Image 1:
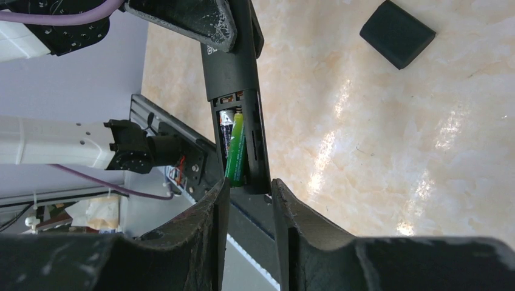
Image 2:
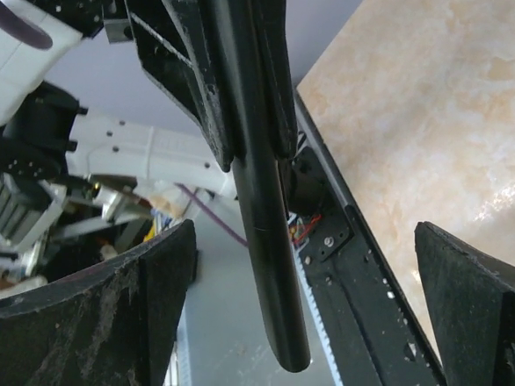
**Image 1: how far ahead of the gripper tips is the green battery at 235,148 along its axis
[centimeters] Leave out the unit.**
1.6

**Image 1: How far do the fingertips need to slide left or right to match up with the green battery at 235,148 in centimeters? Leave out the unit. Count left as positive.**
+0.8

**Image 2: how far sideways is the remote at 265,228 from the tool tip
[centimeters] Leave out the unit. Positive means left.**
+1.3

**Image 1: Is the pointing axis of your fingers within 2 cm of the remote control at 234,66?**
No

